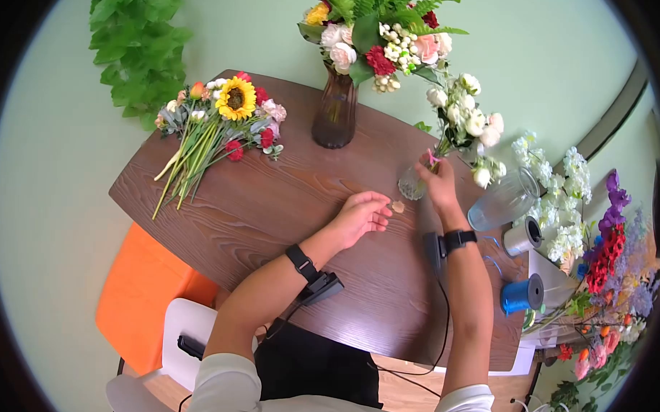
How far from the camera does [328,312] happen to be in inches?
13.65

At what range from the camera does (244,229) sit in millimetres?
402

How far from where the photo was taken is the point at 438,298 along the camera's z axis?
395 mm

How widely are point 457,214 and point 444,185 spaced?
59 millimetres

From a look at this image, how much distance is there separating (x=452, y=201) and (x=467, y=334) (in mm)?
233

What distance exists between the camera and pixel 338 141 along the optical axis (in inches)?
19.40

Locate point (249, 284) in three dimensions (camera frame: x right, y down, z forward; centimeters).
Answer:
(-11.8, 11.5, 29.8)

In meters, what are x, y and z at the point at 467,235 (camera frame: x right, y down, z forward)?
(0.239, 0.052, 0.329)

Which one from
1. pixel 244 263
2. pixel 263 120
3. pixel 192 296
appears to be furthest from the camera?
pixel 192 296

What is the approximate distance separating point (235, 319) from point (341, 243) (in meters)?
0.206

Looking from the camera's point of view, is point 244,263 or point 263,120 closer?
point 244,263

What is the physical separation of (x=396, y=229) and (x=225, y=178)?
37.4 centimetres

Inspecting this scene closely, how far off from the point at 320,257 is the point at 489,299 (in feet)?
0.949

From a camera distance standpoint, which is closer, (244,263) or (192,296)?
(244,263)

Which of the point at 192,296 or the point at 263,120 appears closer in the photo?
the point at 263,120

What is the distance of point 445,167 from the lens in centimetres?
37.6

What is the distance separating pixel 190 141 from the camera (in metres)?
0.415

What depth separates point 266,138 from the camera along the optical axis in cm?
42.8

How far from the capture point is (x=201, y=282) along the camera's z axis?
2.169 ft

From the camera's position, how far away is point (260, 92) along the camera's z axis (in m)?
0.412

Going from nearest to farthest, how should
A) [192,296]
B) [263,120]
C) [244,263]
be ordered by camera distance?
[244,263] → [263,120] → [192,296]

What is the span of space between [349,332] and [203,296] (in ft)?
2.000

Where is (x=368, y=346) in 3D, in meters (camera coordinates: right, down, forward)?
(0.067, 0.246, 0.330)
